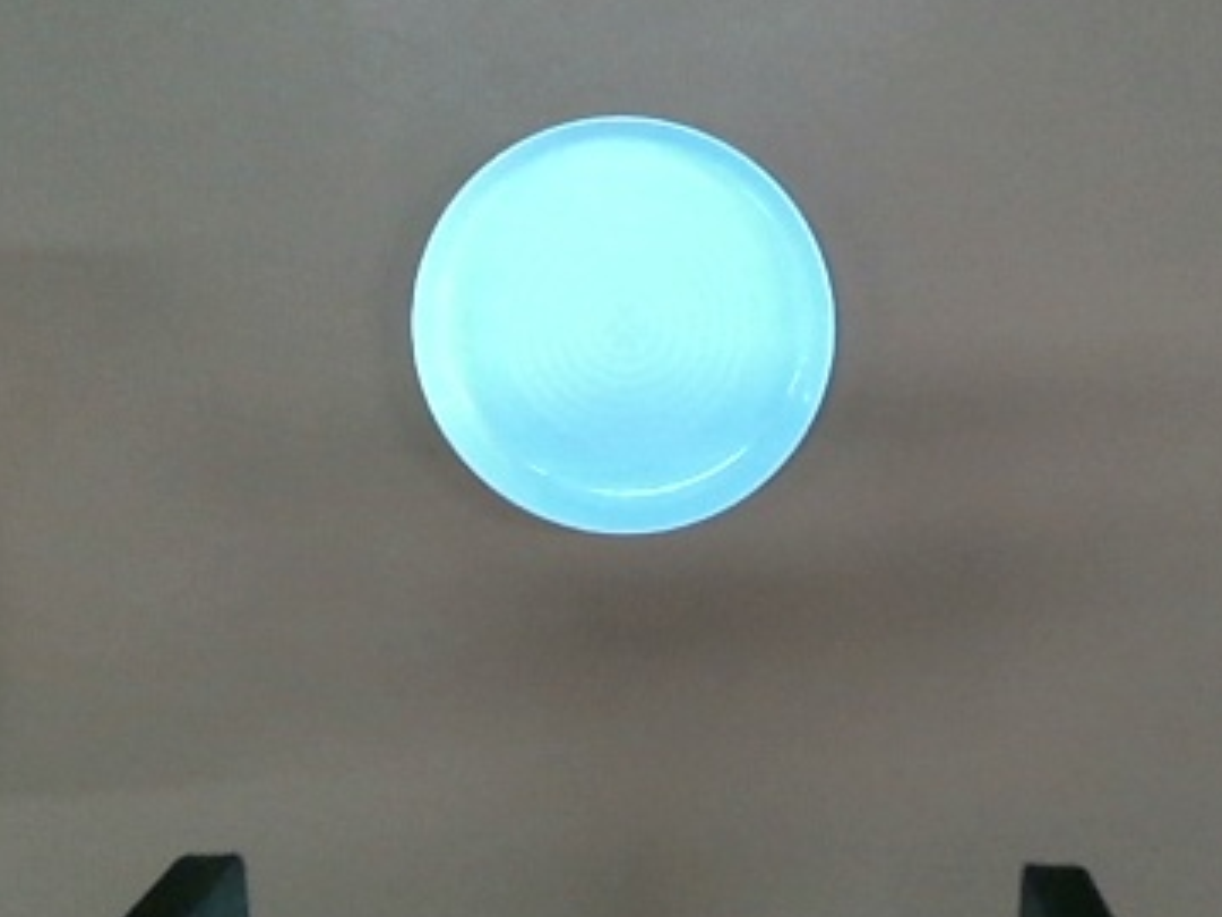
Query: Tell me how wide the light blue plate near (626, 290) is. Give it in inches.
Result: Somewhere near 7.2 inches.
